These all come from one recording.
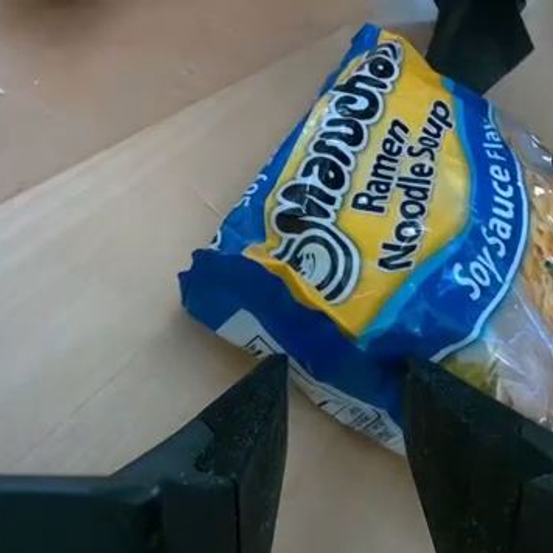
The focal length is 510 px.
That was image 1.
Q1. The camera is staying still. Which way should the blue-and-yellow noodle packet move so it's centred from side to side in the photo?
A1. left

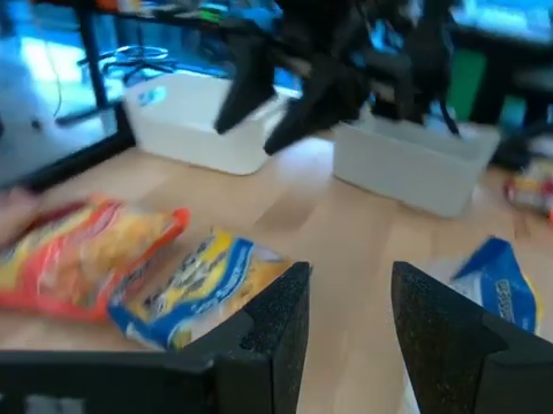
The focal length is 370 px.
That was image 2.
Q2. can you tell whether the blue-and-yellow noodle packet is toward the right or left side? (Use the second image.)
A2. left

